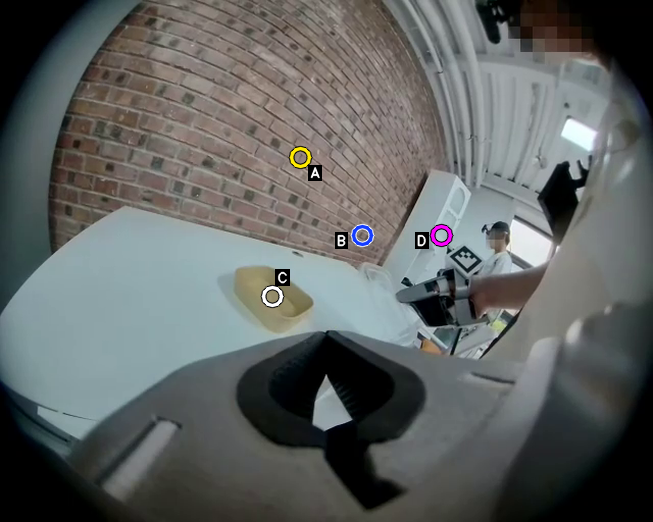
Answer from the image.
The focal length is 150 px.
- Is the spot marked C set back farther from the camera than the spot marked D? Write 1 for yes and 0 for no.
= 0
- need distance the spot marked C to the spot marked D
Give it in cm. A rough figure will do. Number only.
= 178
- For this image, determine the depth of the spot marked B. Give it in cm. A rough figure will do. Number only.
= 115
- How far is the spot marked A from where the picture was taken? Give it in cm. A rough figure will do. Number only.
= 60
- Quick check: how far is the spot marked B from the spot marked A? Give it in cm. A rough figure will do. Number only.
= 72
